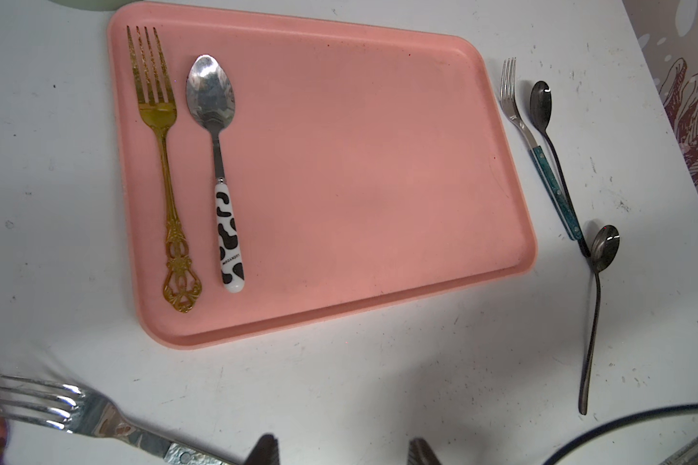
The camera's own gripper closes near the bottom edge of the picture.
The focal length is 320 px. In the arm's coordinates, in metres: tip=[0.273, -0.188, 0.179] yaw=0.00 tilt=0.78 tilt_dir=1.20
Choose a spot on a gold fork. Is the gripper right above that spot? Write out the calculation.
Gold fork: pixel (157, 109)
Where the gripper would land: (274, 392)
Error right in the picture ≈ -0.102 m
Error up in the picture ≈ 0.205 m
Picture right, in the arm's axes = (cos(yaw), sin(yaw)) = (cos(0.00), sin(0.00)) = (1.000, 0.000)
Picture up, in the arm's axes = (-sin(yaw), cos(yaw)) = (0.000, 1.000)
Move = error right × picture right + error up × picture up = -0.102 × (1.000, 0.000) + 0.205 × (0.000, 1.000) = (-0.102, 0.205) m
Target = tip + move = (0.273, -0.188) + (-0.102, 0.205) = (0.171, 0.017) m
Length of the move = √((-0.102)² + 0.205²) = 0.229 m
Lined up (within 0.02 m)? 0.229 ≥ 0.02, so no
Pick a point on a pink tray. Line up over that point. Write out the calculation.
Pink tray: pixel (379, 203)
Where the gripper would land: (274, 392)
Error right in the picture ≈ 0.091 m
Error up in the picture ≈ 0.157 m
Picture right, in the arm's axes = (cos(yaw), sin(yaw)) = (cos(0.00), sin(0.00)) = (1.000, 0.000)
Picture up, in the arm's axes = (-sin(yaw), cos(yaw)) = (0.000, 1.000)
Move = error right × picture right + error up × picture up = 0.091 × (1.000, 0.000) + 0.157 × (0.000, 1.000) = (0.091, 0.157) m
Target = tip + move = (0.273, -0.188) + (0.091, 0.157) = (0.364, -0.031) m
Length of the move = √(0.091² + 0.157²) = 0.181 m
Lined up already (within 0.02 m)? 0.181 ≥ 0.02, so no
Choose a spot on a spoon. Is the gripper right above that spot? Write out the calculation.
Spoon: pixel (209, 89)
Where the gripper would land: (274, 392)
Error right in the picture ≈ -0.065 m
Error up in the picture ≈ 0.224 m
Picture right, in the arm's axes = (cos(yaw), sin(yaw)) = (cos(0.00), sin(0.00)) = (1.000, 0.000)
Picture up, in the arm's axes = (-sin(yaw), cos(yaw)) = (0.000, 1.000)
Move = error right × picture right + error up × picture up = -0.065 × (1.000, 0.000) + 0.224 × (0.000, 1.000) = (-0.065, 0.224) m
Target = tip + move = (0.273, -0.188) + (-0.065, 0.224) = (0.208, 0.036) m
Length of the move = √((-0.065)² + 0.224²) = 0.233 m
Lined up (within 0.02 m)? 0.233 ≥ 0.02, so no
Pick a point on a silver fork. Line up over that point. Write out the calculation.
Silver fork: pixel (68, 408)
Where the gripper would land: (274, 392)
Error right in the picture ≈ -0.129 m
Error up in the picture ≈ -0.004 m
Picture right, in the arm's axes = (cos(yaw), sin(yaw)) = (cos(0.00), sin(0.00)) = (1.000, 0.000)
Picture up, in the arm's axes = (-sin(yaw), cos(yaw)) = (0.000, 1.000)
Move = error right × picture right + error up × picture up = -0.129 × (1.000, 0.000) + (-0.004) × (0.000, 1.000) = (-0.129, -0.004) m
Target = tip + move = (0.273, -0.188) + (-0.129, -0.004) = (0.144, -0.192) m
Length of the move = √((-0.129)² + (-0.004)²) = 0.129 m
Lined up already (within 0.02 m)? 0.129 ≥ 0.02, so no
